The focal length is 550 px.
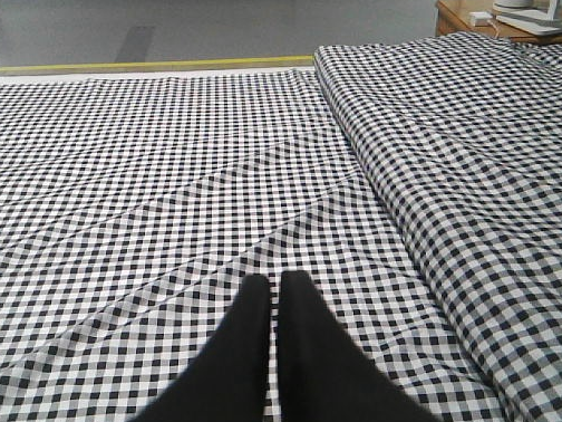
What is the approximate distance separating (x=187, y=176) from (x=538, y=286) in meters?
0.61

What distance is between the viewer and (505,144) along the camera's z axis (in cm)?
91.8

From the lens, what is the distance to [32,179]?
40.07 inches

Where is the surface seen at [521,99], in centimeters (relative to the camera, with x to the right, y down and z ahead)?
(46.0, -21.3, 105.1)

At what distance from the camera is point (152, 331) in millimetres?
697

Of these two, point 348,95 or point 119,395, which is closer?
point 119,395

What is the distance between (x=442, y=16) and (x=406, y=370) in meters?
1.71

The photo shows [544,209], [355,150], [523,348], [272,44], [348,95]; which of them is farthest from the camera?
[272,44]

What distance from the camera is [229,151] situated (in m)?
1.09

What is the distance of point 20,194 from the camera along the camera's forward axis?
0.97 m

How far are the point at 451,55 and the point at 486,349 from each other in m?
0.85

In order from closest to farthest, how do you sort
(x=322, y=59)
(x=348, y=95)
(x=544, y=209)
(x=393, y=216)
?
(x=544, y=209), (x=393, y=216), (x=348, y=95), (x=322, y=59)

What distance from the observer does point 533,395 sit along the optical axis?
0.54 meters

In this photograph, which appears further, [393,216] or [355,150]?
[355,150]

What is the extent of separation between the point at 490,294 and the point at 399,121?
1.485 ft

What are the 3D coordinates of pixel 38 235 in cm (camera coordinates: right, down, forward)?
(-38.1, 3.7, 87.0)

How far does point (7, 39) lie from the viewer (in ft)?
11.56

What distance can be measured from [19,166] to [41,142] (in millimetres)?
102

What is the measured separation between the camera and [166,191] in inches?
38.20

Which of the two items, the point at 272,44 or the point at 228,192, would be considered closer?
the point at 228,192

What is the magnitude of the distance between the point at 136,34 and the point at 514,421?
346.4cm

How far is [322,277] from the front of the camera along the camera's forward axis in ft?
2.57

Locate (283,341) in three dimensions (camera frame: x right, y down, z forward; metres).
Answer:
(0.001, 0.024, 0.105)
